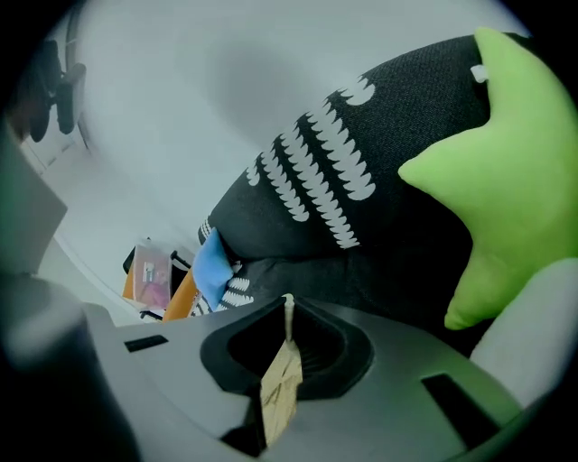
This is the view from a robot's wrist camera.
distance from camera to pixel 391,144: 5.4 in.
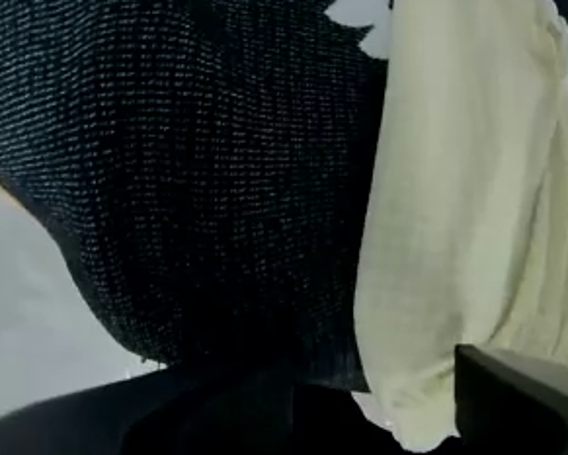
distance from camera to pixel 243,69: 3.3 in.
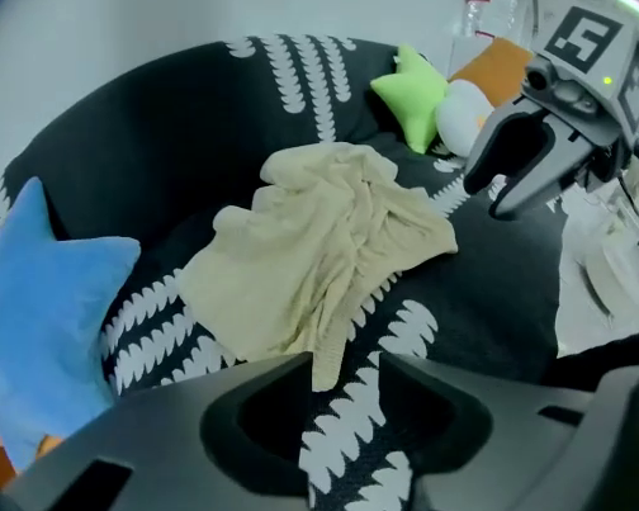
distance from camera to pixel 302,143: 14.6 in.
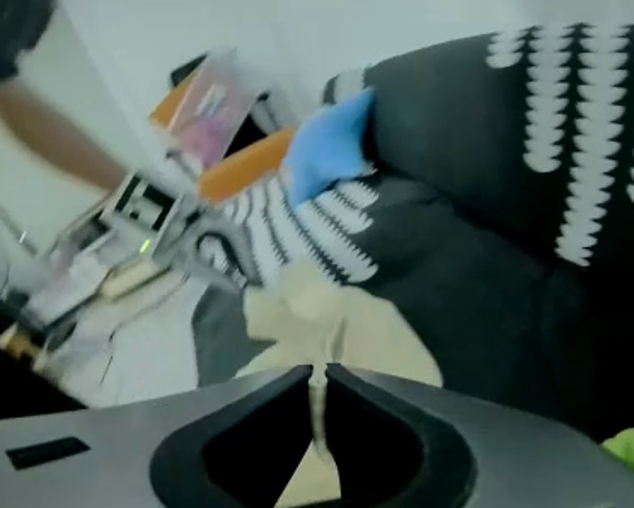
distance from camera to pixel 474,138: 13.1 in.
